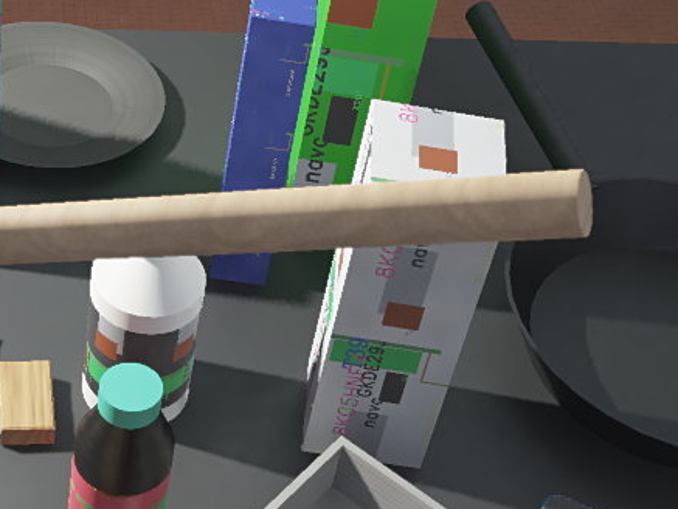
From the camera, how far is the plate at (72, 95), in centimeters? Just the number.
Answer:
106.0
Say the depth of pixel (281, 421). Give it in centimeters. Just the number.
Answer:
88.8
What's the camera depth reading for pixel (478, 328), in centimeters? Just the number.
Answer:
97.2
